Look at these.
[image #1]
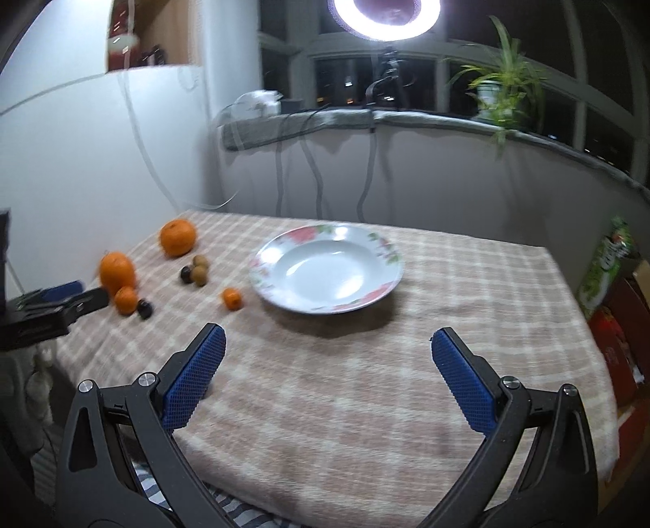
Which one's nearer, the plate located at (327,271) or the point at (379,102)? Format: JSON {"result": "plate located at (327,271)"}
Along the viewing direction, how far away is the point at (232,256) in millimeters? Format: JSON {"result_mm": 373}
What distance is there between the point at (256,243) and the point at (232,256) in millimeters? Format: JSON {"result_mm": 48}
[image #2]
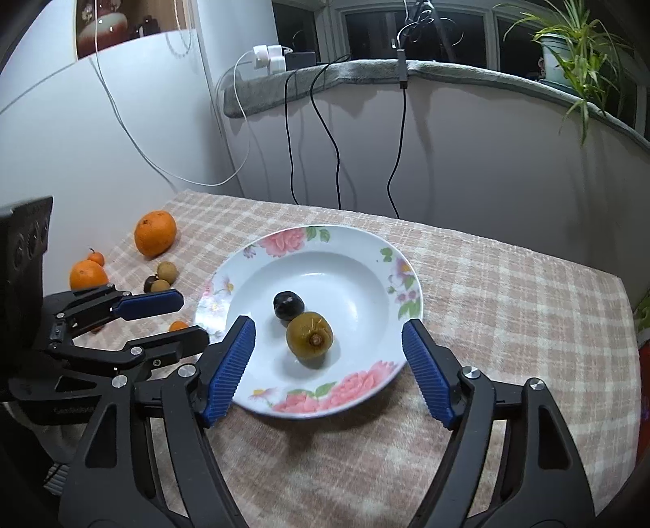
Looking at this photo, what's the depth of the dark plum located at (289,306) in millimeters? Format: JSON {"result_mm": 189}
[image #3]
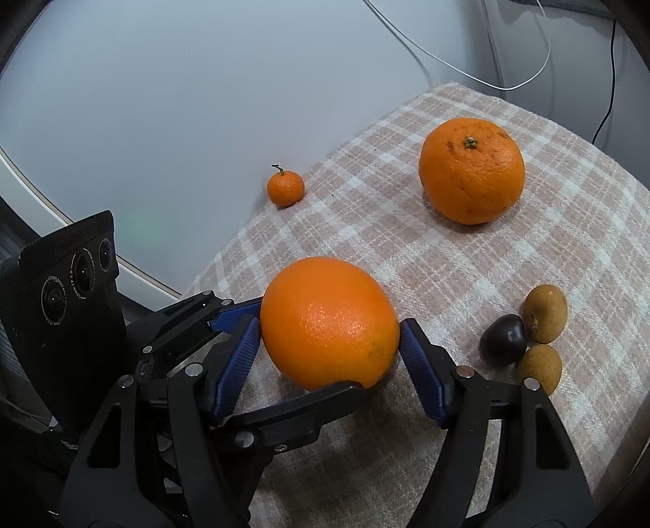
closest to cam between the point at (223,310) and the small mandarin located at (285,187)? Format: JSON {"result": "point at (223,310)"}
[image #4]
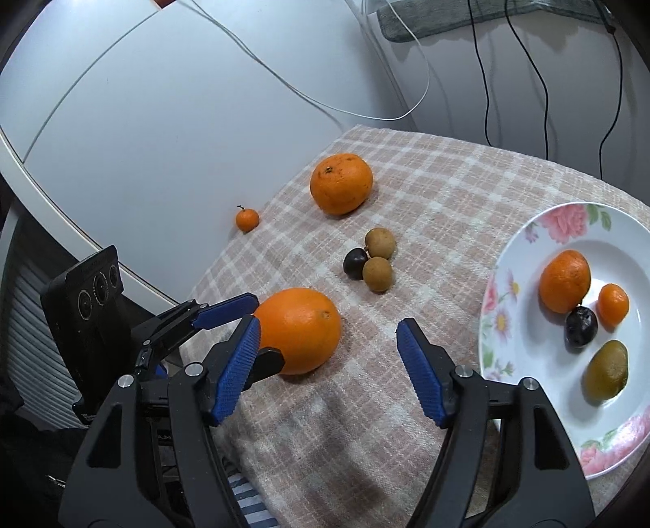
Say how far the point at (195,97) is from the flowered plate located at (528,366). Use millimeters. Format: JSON {"result_mm": 456}
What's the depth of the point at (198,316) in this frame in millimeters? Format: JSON {"result_mm": 183}
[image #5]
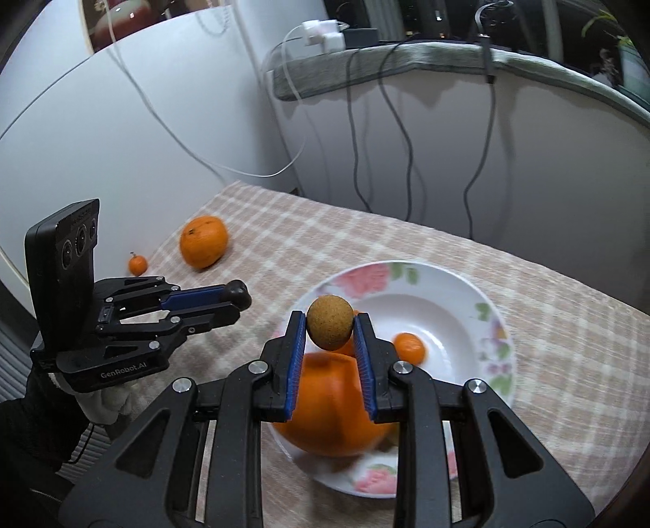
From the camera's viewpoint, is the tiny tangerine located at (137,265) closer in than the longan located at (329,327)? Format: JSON {"result": false}
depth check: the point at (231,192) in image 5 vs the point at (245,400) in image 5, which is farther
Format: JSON {"result": "point at (231,192) in image 5"}
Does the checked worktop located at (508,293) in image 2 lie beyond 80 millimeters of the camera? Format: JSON {"result": true}
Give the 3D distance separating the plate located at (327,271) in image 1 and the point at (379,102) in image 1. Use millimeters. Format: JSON {"result_mm": 442}
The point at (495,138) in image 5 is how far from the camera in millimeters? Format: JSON {"result_mm": 273}
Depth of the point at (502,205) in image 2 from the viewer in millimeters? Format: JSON {"result_mm": 360}
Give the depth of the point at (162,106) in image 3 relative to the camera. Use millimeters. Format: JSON {"result_mm": 157}
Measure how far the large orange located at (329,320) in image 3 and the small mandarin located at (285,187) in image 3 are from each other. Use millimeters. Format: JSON {"result_mm": 166}
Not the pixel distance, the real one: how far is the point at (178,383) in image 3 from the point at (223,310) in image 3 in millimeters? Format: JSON {"result_mm": 81}
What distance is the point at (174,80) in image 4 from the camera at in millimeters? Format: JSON {"result_mm": 239}
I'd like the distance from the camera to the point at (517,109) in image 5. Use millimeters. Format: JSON {"result_mm": 219}
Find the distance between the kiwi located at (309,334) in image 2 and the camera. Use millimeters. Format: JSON {"result_mm": 155}
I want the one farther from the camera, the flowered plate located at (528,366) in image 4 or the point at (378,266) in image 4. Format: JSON {"result": "point at (378,266) in image 4"}
